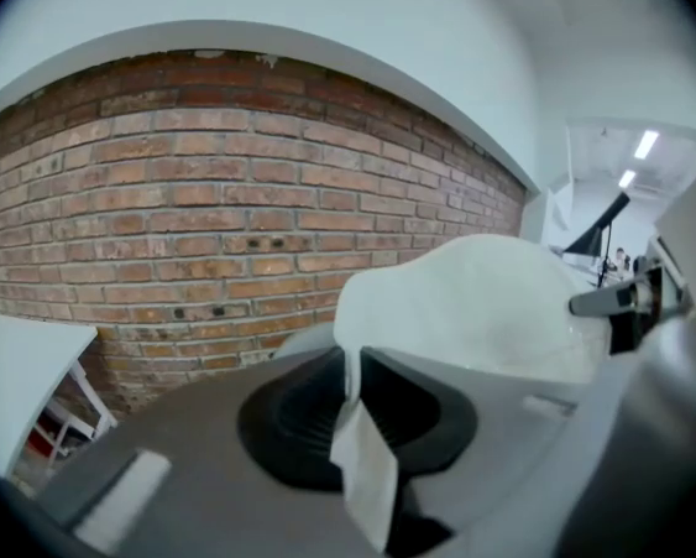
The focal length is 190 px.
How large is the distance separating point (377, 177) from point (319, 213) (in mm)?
215

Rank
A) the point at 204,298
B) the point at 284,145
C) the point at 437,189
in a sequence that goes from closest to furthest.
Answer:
the point at 284,145 → the point at 204,298 → the point at 437,189

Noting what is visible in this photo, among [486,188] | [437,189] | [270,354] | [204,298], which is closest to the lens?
[204,298]

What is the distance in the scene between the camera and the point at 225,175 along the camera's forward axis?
0.338 m

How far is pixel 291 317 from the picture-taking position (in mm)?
549

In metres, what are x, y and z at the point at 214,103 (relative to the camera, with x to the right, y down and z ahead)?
(-0.306, -0.387, 0.254)

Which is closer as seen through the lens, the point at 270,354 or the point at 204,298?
the point at 204,298

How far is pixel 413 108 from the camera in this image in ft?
1.513

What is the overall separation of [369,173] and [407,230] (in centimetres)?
24.8

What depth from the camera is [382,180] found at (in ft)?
1.700

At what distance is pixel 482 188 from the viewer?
779 mm

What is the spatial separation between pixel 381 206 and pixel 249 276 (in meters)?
0.437

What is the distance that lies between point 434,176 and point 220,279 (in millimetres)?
784

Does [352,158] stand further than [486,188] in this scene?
No

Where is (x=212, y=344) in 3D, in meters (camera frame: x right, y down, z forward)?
(-0.391, 0.200, 0.465)

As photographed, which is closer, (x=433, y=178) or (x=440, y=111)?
(x=440, y=111)

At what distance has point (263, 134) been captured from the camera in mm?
336

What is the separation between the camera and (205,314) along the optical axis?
43.1 centimetres

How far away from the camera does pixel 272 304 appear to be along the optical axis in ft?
1.667

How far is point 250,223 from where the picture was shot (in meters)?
0.406

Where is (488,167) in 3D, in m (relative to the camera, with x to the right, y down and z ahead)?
(0.770, -0.578, 0.756)

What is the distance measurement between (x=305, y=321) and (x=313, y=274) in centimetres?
15.7

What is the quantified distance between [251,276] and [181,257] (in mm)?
183
